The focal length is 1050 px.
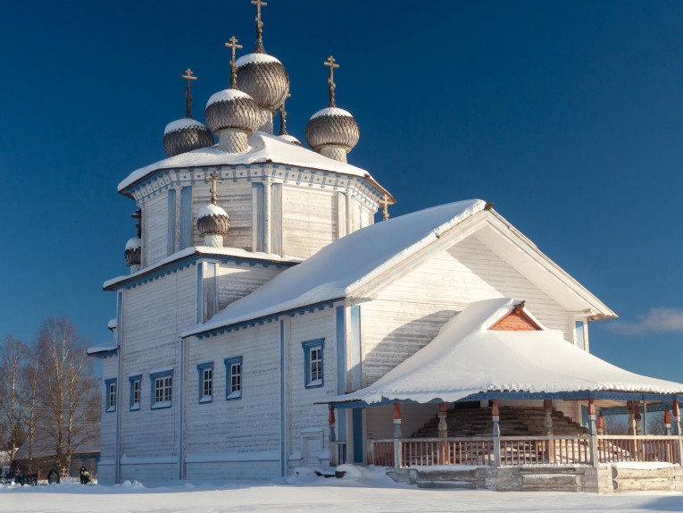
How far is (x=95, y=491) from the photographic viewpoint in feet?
75.1

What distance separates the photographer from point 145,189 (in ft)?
110

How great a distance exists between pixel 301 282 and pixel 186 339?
15.3 feet

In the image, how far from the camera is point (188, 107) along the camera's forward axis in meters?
36.0

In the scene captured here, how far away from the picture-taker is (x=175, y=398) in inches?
1180

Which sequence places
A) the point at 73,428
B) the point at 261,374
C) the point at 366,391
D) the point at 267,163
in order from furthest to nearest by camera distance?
the point at 73,428
the point at 267,163
the point at 261,374
the point at 366,391

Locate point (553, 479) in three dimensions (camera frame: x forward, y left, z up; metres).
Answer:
(20.19, -4.10, -4.32)

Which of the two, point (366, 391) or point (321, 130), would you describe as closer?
point (366, 391)

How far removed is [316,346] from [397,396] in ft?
13.1

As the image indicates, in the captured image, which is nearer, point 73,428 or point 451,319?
point 451,319

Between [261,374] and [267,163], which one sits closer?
[261,374]

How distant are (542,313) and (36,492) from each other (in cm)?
1325

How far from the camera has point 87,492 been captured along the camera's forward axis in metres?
21.6

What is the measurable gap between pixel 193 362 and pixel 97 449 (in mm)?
25889

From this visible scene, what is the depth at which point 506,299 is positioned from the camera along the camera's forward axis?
24.9 m

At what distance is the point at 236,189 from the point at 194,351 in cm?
527

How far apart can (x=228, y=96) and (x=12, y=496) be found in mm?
16567

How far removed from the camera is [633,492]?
66.0ft

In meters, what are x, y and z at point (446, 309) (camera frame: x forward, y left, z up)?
(25.64, -2.59, -1.31)

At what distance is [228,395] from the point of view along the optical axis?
90.9 feet

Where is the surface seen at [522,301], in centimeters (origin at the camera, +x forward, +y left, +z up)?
(2441, -425, -106)

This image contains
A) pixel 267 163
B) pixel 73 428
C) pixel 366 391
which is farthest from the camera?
pixel 73 428

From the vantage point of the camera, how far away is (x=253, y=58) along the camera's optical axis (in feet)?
117
